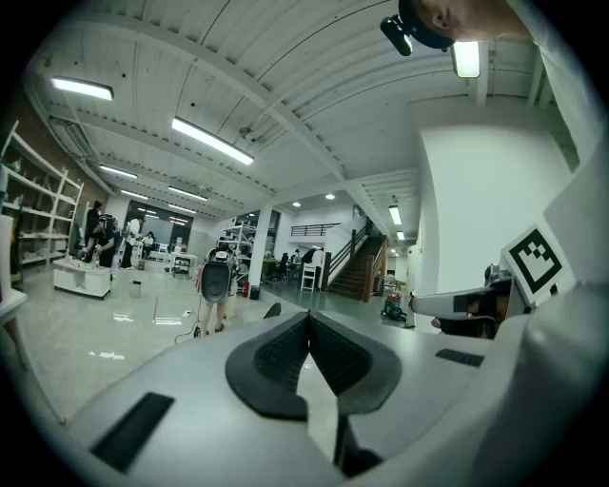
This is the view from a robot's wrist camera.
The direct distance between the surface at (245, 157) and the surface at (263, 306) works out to 2.96 m.
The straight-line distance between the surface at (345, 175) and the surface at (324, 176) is 0.49 m.
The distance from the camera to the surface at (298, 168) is 2.63 m.
